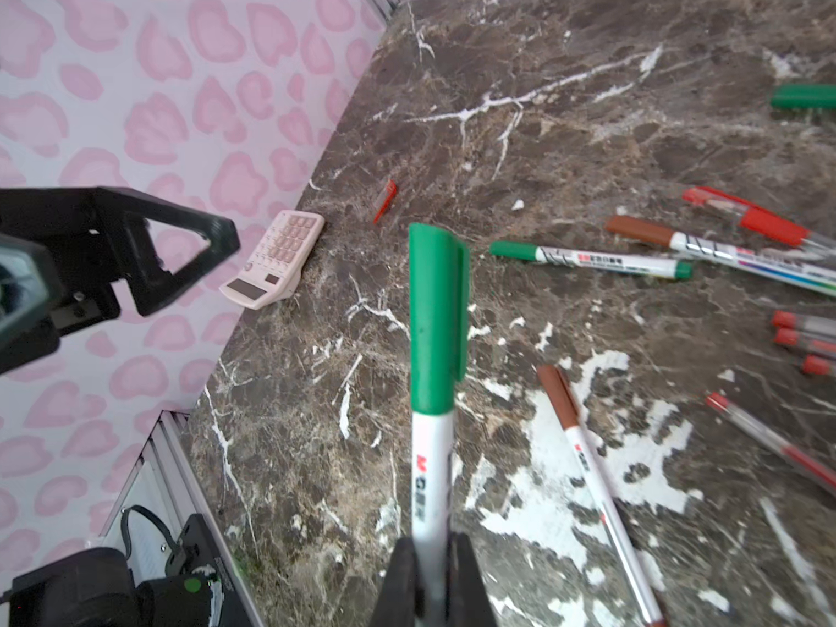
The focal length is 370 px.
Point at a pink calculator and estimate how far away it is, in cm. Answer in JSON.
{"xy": [275, 262], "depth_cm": 49.0}
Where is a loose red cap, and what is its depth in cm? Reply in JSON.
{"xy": [385, 202], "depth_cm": 42.9}
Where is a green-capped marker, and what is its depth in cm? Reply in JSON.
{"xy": [435, 459], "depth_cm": 8.9}
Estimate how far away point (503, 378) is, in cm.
27.9
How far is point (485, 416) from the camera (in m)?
0.277
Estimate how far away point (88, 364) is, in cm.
51.3
